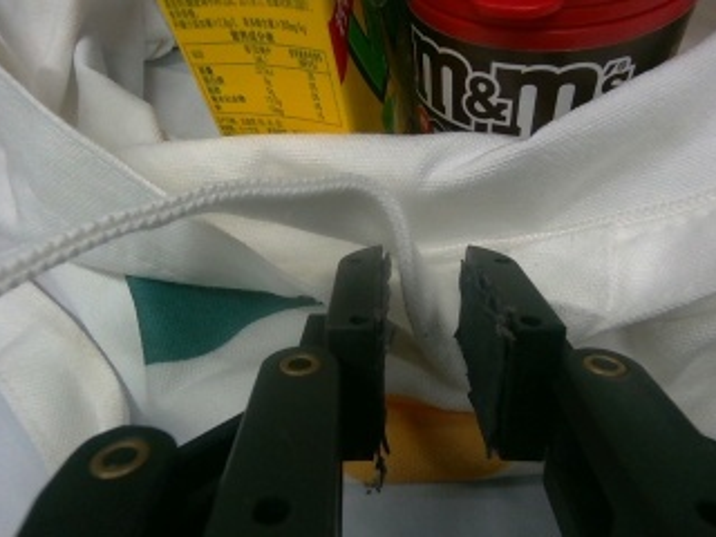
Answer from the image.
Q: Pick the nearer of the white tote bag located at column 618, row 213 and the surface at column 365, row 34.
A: The white tote bag located at column 618, row 213, by the look of it.
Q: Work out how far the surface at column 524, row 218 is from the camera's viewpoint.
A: About 9.5 cm.
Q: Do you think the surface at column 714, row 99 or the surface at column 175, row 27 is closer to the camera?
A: That's the surface at column 714, row 99.
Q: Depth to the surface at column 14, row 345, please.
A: Looks like 14.0 cm.
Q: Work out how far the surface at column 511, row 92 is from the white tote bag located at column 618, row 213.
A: It comes to 3.5 cm.
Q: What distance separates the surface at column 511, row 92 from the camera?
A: The camera is 10.4 cm from the surface at column 511, row 92.
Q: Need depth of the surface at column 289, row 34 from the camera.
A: It's about 10.3 cm away.
